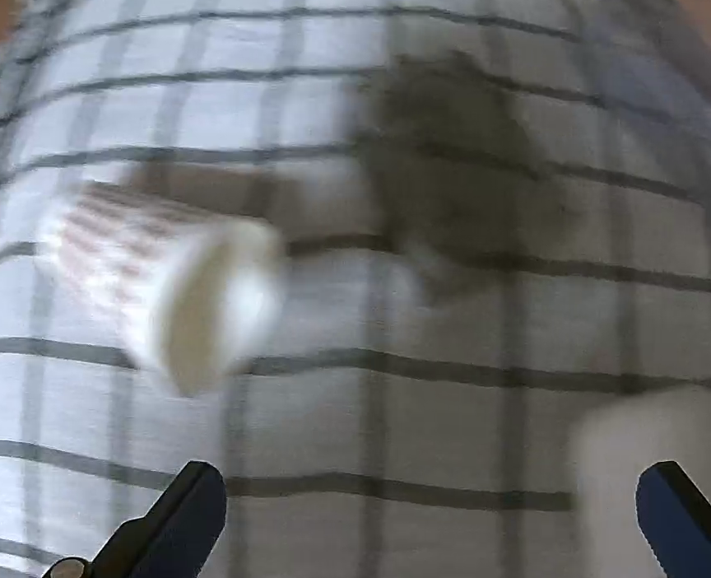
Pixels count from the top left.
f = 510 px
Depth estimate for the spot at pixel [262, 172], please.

That's 24.2 cm.

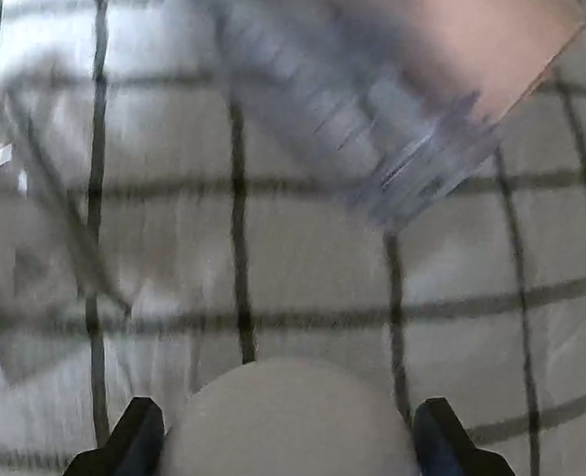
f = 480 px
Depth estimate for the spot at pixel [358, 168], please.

That's 14.8 cm.

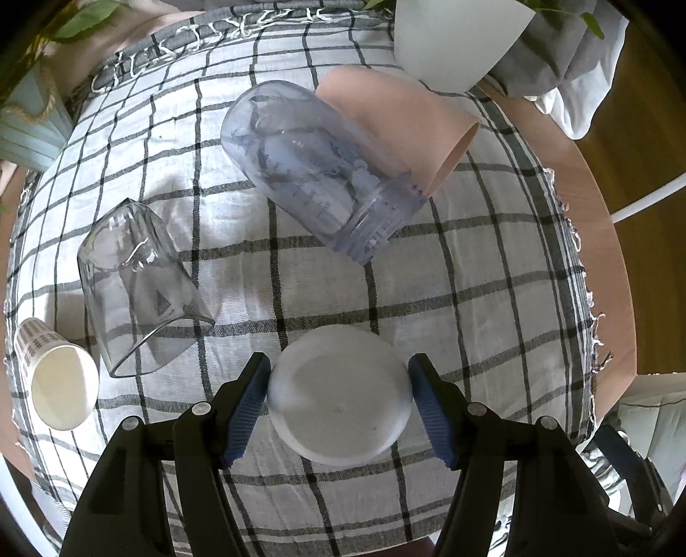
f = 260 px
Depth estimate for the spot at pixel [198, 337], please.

That's 15.1 cm.

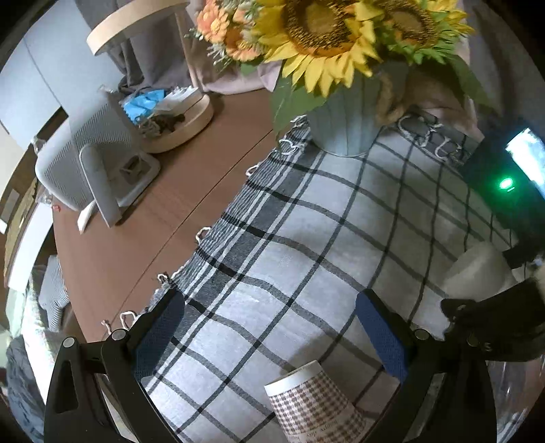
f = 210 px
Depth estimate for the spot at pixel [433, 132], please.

That's 23.4 cm.

